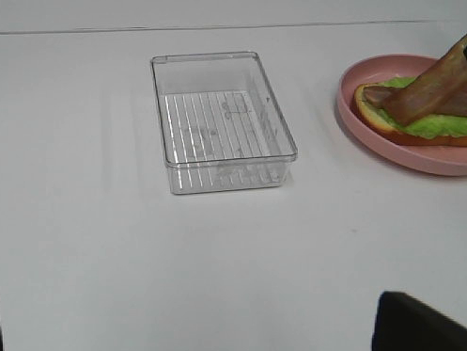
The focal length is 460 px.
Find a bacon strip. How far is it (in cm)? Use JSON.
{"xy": [450, 72], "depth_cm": 49.4}
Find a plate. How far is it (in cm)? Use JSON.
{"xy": [444, 160], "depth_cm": 48.5}
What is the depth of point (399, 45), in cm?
68.2
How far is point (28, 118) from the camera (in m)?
0.554
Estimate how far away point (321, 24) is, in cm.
71.6
